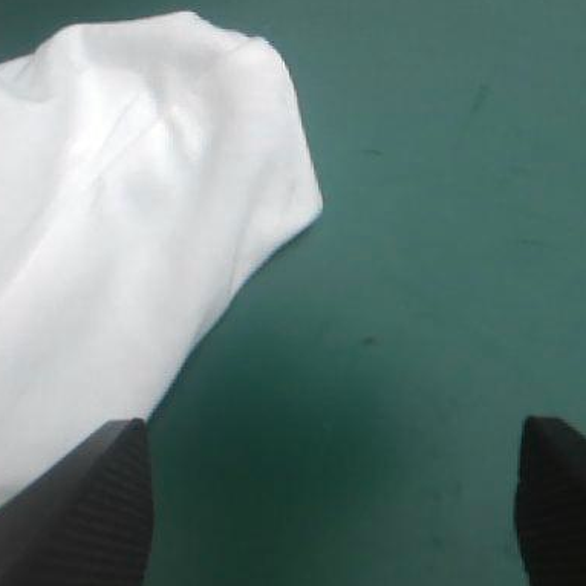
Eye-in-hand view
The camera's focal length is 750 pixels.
how far away is the cloth seen at x=55, y=213 from the camera in this shot
21.1 centimetres
Need to know: does aligning with the cloth seen at x=55, y=213 require a leftward move of the jaws? Answer yes or no.
Yes
